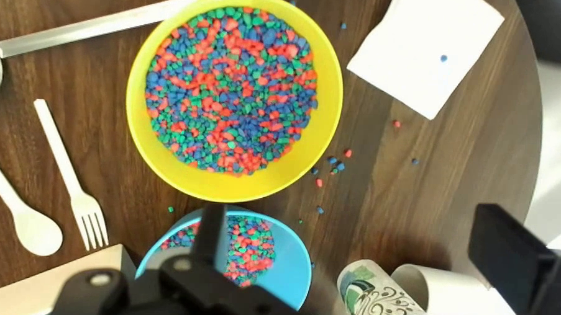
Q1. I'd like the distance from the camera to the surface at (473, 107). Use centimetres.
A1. Around 50.9 cm.

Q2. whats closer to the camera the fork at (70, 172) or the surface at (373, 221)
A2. The fork at (70, 172).

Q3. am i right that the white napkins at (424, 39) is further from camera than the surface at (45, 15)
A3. Yes.

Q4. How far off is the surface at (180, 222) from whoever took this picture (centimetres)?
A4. Around 44.8 cm.

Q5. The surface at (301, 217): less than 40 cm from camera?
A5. No.

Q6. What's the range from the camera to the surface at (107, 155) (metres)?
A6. Around 0.422 m.

